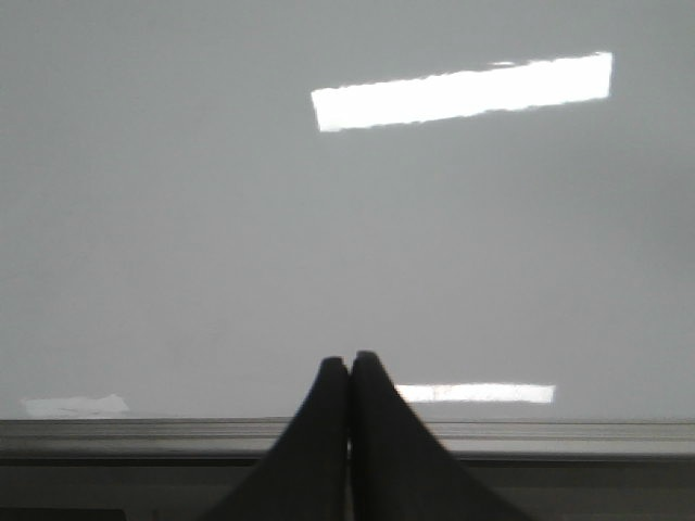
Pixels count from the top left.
hand lateral shift for the bare board at <327, 240> - 13 mm to the left.
forward end effector travel left to the bare board at <327, 240> - 209 mm.
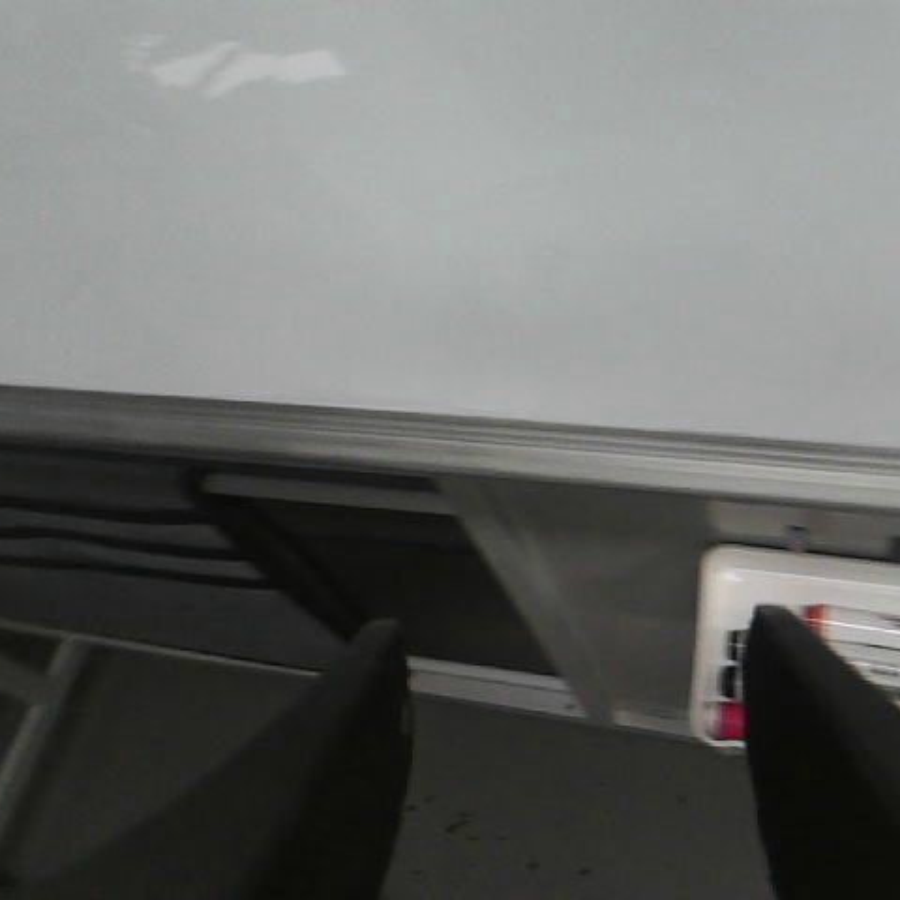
forward end effector travel left to the board at <570, 209> - 157 mm.
